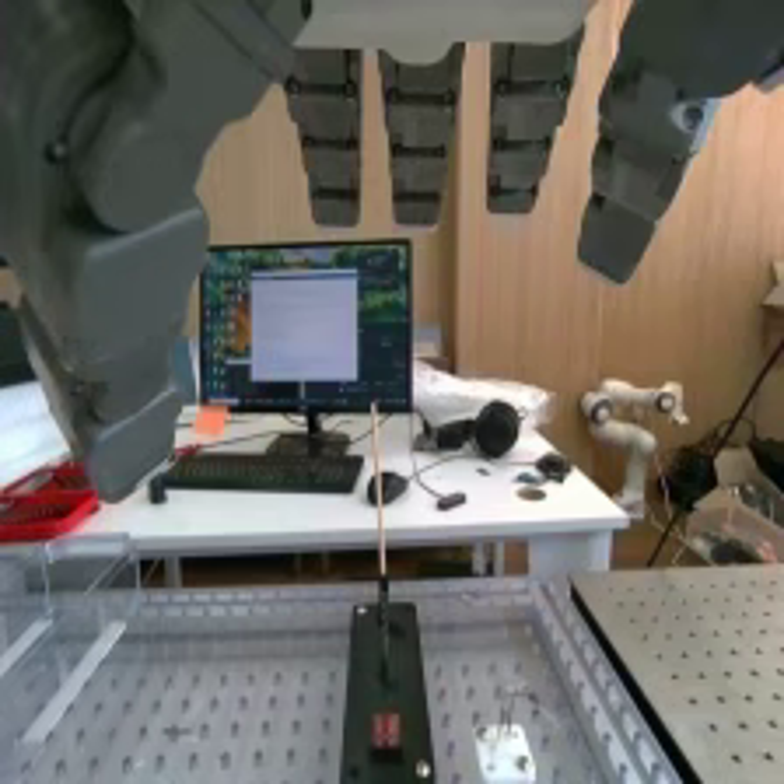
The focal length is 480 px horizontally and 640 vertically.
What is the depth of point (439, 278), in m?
2.98
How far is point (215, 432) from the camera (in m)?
1.19
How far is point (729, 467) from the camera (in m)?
2.48
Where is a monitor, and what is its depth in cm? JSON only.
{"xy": [323, 327], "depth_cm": 121.2}
